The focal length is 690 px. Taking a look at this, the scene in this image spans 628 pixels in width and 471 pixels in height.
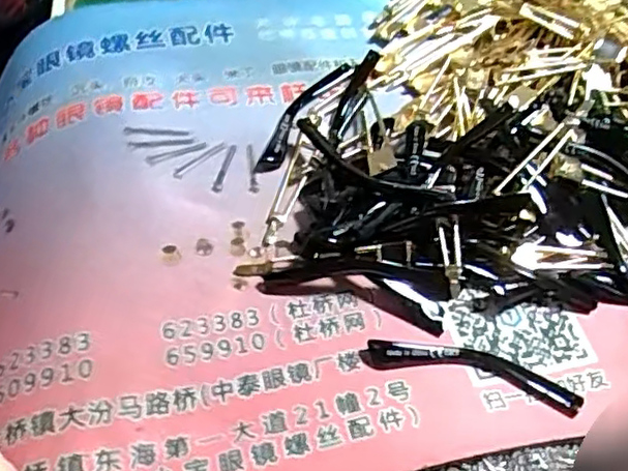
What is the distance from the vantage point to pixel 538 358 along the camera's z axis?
0.243 metres

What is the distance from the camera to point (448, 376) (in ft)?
0.773

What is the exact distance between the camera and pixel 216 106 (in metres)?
0.297

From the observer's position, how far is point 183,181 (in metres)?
0.273

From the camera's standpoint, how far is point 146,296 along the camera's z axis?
24.6cm

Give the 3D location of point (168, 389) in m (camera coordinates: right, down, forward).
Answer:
(-0.048, 0.051, 0.228)

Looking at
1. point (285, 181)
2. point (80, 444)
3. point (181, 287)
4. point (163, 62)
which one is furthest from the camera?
point (163, 62)

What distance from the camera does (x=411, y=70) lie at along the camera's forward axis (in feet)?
1.042

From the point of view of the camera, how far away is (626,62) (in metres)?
0.328

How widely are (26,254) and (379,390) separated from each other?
14.0 cm

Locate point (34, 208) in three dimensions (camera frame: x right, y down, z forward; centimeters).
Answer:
(-10.8, -1.0, 27.1)

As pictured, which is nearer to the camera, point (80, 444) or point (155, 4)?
point (80, 444)

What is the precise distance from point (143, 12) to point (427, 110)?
14.3 cm

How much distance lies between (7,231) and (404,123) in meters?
0.168

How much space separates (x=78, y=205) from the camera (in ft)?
0.861

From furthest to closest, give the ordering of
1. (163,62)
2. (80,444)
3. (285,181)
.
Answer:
1. (163,62)
2. (285,181)
3. (80,444)

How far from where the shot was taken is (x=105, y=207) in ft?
0.853

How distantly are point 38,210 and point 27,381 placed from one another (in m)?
0.071

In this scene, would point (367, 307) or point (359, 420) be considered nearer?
point (359, 420)

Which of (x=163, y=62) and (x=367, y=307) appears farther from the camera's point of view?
(x=163, y=62)

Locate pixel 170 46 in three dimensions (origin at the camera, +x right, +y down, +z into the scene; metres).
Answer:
(-0.066, -0.087, 0.320)

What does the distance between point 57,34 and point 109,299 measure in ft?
0.509

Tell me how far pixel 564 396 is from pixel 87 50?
0.816 feet
